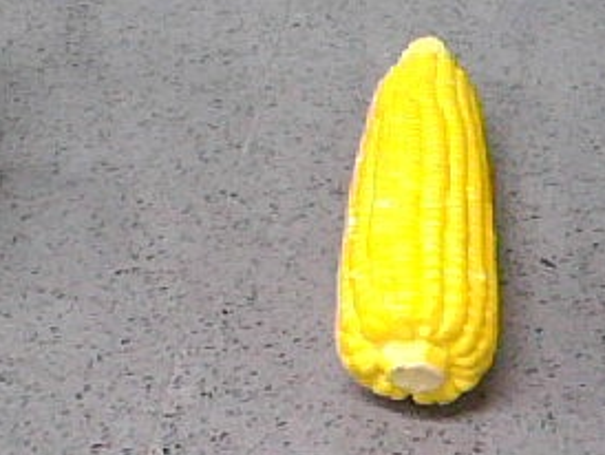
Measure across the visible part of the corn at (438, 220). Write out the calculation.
Real size ≈ 4.8 cm
Edge pixels: (347, 220), (493, 220)
Size in pixels = 493 - 347 = 146 px
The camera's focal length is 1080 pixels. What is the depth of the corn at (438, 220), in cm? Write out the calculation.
Distance from the camera = focal length * real size / size in pixels = 1080 * 4.8 / 146 = 35.5 cm
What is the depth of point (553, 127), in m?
0.46
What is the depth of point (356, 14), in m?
0.53
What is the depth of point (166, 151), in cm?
45.3
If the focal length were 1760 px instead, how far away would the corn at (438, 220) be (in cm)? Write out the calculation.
Distance from the camera = focal length * real size / size in pixels = 1760 * 4.8 / 146 = 57.9 cm
